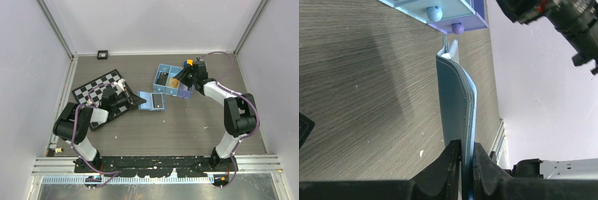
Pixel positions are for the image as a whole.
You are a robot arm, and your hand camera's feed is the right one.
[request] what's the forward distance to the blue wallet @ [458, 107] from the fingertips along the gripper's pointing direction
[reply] Approx. 1.2 centimeters.
